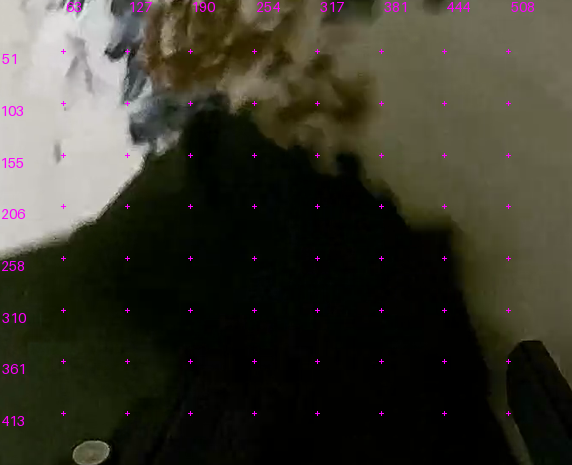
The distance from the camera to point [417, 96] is 135 millimetres.
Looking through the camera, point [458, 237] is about 129 millimetres away.
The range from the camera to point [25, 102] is 282 millimetres.
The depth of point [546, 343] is 116 millimetres.
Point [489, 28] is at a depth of 123 millimetres.
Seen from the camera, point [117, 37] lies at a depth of 227 millimetres.
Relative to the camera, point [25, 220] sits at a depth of 276 millimetres.
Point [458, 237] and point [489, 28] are 56 millimetres apart.
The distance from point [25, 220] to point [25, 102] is 70 millimetres.
